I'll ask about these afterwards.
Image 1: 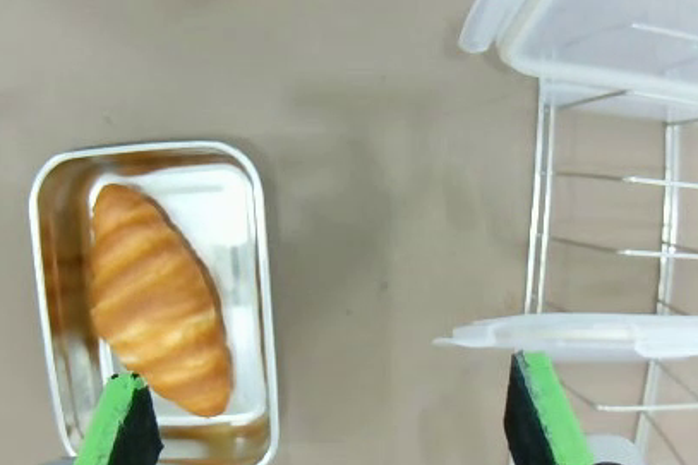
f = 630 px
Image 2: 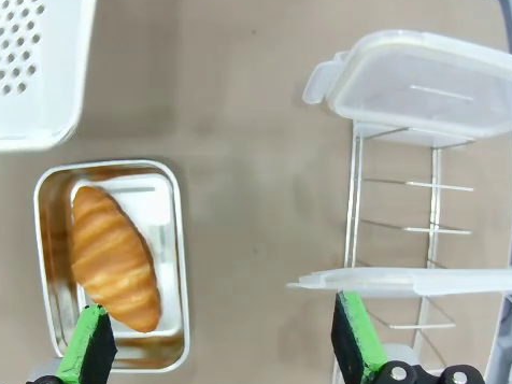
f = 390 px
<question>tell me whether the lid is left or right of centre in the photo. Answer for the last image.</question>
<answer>Right.</answer>
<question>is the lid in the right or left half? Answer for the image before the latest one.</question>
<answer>Right.</answer>
